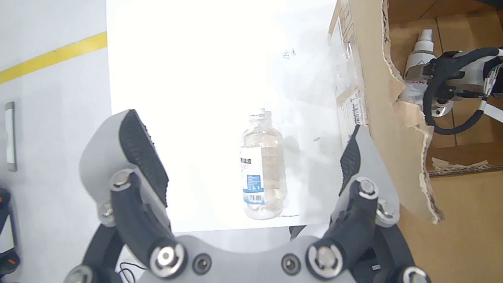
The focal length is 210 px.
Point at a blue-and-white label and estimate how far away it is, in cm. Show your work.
Location: (251, 155)
Endpoints: (250, 147), (254, 204)
Size in the image = sqrt((254 - 250)^2 + (204 - 147)^2) = 57 px
Physical size: about 7.0 cm
Depth = focal length * physical size / size in the image = 210 * 7.0 / 57 = 25.8 cm
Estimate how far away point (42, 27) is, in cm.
125.4
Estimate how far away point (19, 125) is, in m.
1.319
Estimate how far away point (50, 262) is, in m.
1.193
